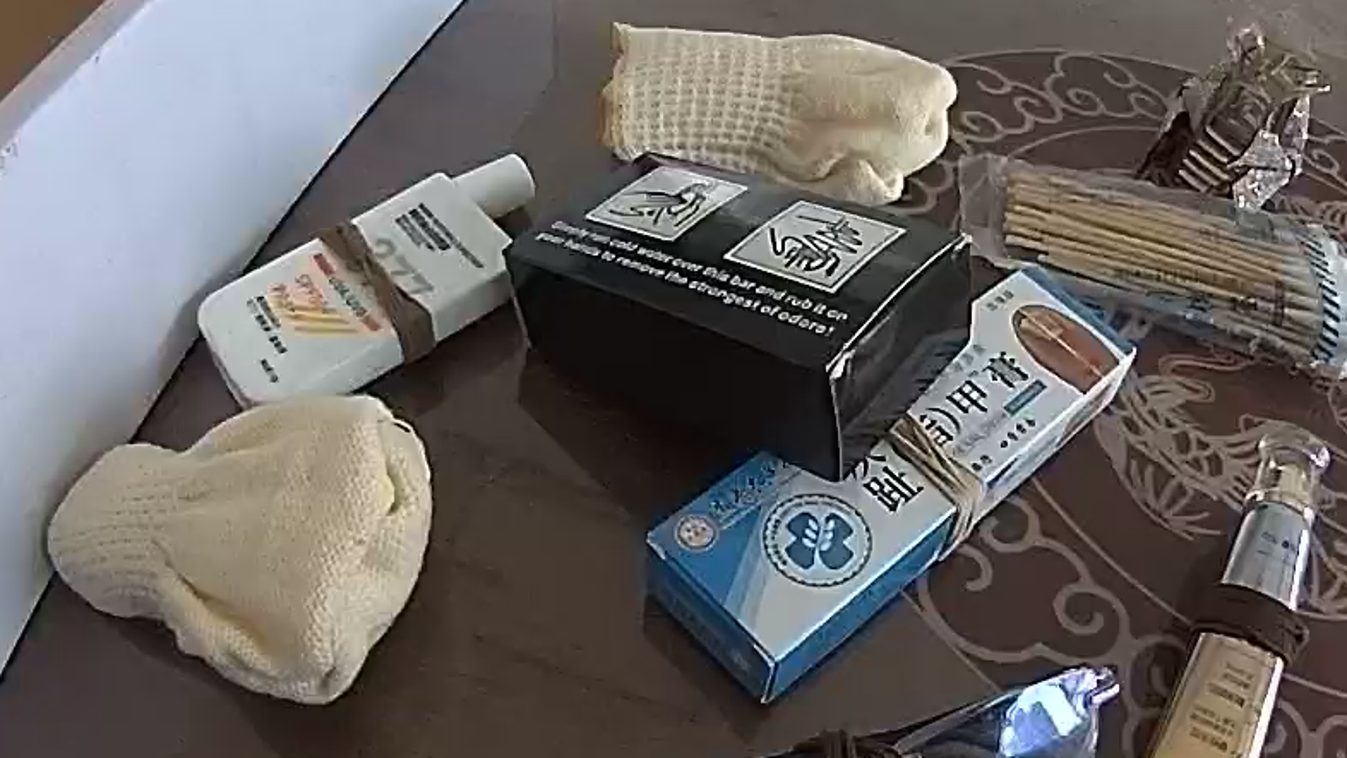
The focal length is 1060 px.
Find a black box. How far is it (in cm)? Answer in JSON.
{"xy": [773, 318], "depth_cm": 22.0}
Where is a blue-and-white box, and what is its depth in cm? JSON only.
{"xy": [773, 565], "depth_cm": 22.5}
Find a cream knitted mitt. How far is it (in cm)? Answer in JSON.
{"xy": [278, 541], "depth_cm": 19.0}
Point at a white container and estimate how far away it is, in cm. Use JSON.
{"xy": [307, 324], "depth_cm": 25.7}
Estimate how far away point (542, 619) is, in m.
0.240
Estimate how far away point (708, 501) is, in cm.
23.2
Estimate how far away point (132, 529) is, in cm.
20.1
